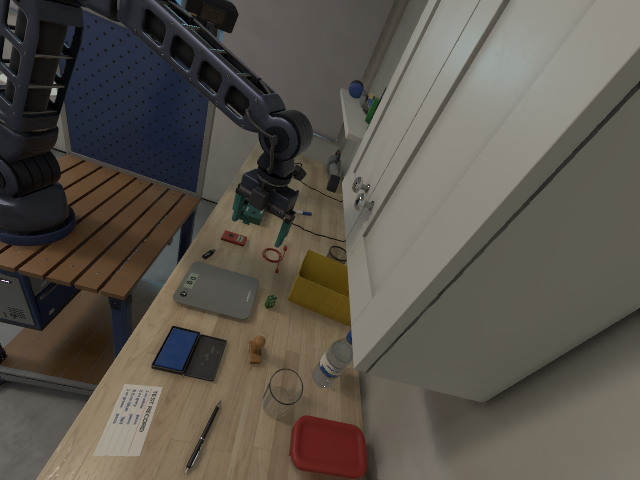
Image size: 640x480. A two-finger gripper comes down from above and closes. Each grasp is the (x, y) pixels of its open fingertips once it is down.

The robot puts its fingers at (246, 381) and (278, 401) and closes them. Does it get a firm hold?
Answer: No

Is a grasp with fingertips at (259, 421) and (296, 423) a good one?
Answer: No

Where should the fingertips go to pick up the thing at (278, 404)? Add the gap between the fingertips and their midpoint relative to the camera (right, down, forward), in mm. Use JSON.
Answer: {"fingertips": [[258, 393], [292, 414]], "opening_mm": 89, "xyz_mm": [-100, 368, 638]}

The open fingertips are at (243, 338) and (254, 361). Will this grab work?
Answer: No

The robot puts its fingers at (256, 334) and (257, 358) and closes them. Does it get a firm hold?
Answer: Yes

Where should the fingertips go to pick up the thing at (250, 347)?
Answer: [[251, 337], [265, 352]]

